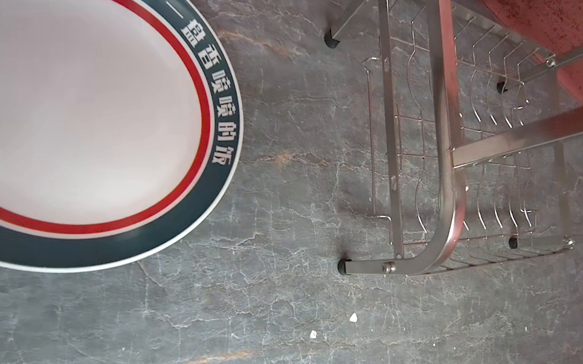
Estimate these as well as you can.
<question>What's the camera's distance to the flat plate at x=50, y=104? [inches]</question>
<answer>Approximately 9.0in</answer>
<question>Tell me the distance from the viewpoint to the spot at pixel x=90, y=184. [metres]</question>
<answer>Approximately 0.227m</answer>
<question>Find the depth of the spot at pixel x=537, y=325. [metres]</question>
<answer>Approximately 0.447m</answer>
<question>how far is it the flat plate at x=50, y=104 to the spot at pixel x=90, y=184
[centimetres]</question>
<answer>Approximately 5.0cm</answer>
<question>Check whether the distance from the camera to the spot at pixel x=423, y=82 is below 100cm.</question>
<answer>Yes</answer>
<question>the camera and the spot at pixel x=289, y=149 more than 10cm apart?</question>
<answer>Yes</answer>
